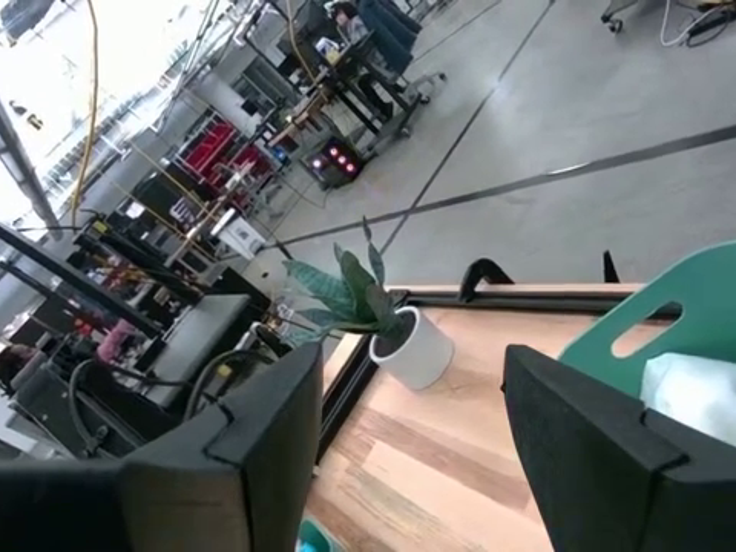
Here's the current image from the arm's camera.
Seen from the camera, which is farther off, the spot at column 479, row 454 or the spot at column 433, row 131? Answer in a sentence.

It's the spot at column 433, row 131.

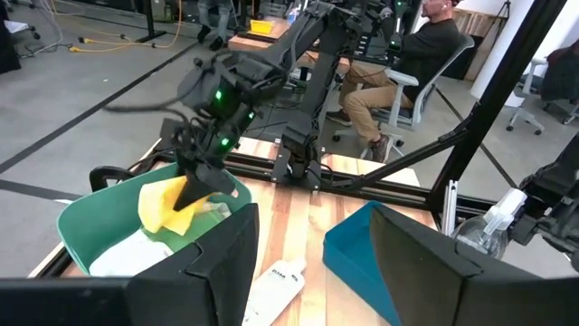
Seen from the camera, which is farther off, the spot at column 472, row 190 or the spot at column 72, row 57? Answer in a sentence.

It's the spot at column 72, row 57.

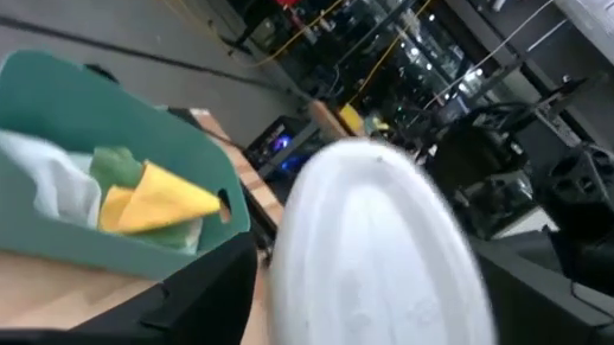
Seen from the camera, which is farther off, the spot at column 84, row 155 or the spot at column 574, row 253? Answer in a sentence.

It's the spot at column 84, row 155.

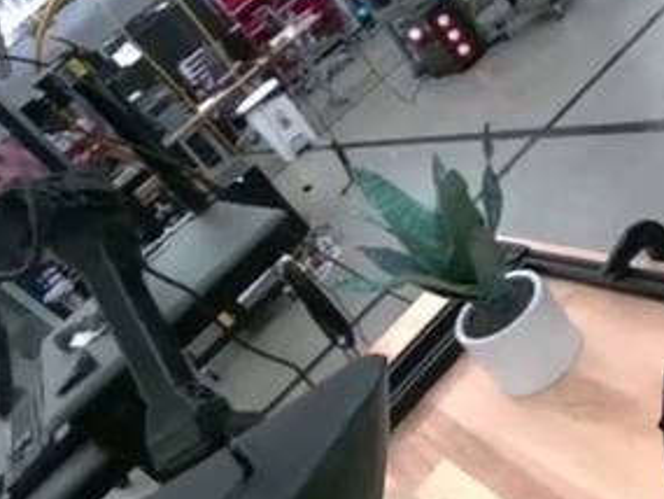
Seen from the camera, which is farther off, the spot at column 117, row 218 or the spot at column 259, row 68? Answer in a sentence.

It's the spot at column 259, row 68.

